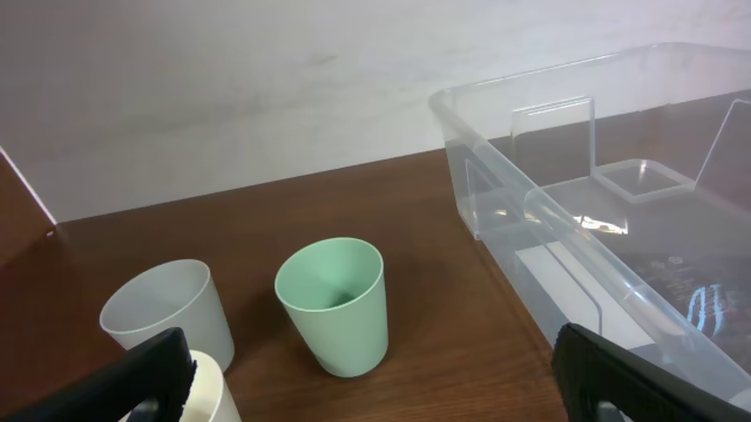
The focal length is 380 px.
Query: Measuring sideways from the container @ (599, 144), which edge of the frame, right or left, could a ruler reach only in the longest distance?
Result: left
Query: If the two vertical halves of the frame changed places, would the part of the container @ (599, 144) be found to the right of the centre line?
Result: no
